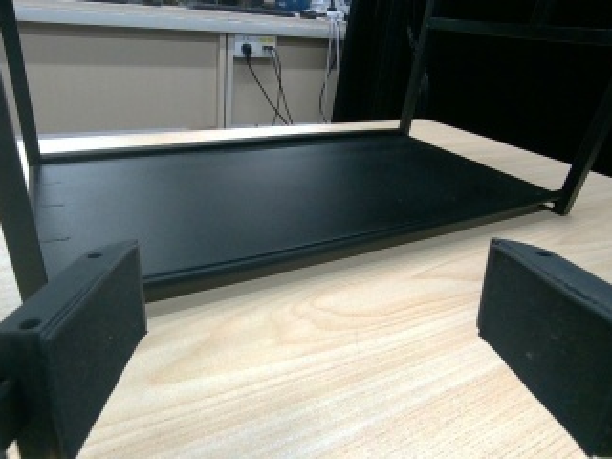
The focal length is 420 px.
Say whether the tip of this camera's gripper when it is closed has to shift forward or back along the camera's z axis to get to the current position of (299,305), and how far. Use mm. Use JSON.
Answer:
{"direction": "forward", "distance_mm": 79}

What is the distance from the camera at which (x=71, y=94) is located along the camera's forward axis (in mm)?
1243

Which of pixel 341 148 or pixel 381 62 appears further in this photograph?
pixel 381 62

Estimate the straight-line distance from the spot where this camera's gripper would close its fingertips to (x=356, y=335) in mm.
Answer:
77

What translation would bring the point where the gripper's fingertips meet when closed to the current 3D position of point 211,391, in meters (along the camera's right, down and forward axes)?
(-0.035, 0.049, 0.030)

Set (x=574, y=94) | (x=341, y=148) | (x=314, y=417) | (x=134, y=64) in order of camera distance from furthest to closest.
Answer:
(x=134, y=64) > (x=574, y=94) > (x=341, y=148) > (x=314, y=417)

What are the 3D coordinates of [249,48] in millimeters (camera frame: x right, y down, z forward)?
(-198, -630, 1437)

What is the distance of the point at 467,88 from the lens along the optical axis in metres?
1.22

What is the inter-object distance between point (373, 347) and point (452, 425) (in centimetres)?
4.1

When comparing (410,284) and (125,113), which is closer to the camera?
(410,284)

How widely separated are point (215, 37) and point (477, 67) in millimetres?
822

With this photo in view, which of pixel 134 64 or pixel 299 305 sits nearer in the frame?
pixel 299 305

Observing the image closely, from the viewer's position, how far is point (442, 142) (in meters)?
0.49

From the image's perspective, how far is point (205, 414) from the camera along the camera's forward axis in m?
0.14

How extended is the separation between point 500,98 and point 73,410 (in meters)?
1.26

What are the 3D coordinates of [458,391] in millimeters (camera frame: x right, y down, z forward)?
(56, 60, 158)

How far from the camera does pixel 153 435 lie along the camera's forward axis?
126mm

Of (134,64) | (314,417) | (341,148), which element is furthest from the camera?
(134,64)

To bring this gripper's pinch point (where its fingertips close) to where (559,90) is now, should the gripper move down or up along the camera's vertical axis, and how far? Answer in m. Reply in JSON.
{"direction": "up", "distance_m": 0.332}

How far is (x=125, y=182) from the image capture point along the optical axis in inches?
10.87

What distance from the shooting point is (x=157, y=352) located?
156 millimetres

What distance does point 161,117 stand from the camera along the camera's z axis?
4.603 feet

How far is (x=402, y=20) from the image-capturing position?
126.7 cm

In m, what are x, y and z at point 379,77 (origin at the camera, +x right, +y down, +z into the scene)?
(0.227, -0.473, 1.309)

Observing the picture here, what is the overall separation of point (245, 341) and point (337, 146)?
0.923ft

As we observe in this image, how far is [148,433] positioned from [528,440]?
0.12 metres

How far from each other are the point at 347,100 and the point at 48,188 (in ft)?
4.02
